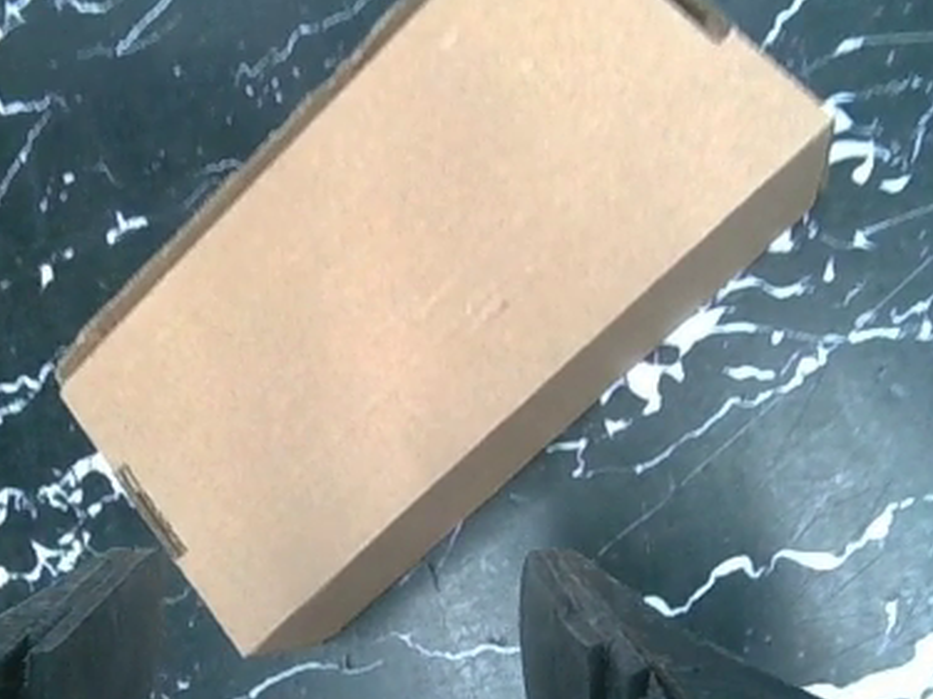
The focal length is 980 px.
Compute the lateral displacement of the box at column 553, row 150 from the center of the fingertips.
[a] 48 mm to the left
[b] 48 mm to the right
b
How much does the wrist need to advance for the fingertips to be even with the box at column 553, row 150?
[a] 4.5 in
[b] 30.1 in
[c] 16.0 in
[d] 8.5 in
a
